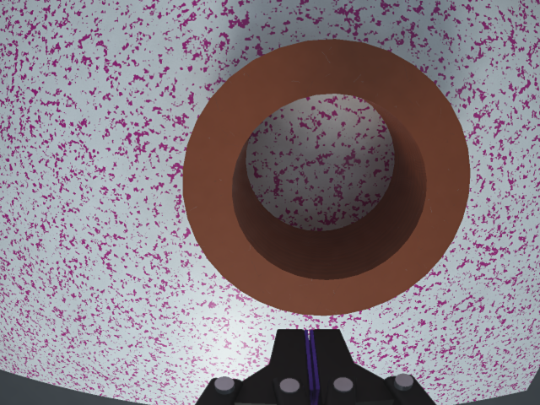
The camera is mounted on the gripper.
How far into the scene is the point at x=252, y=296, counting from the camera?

156 mm

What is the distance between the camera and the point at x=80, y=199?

197 mm

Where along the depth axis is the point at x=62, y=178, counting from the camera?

192 mm

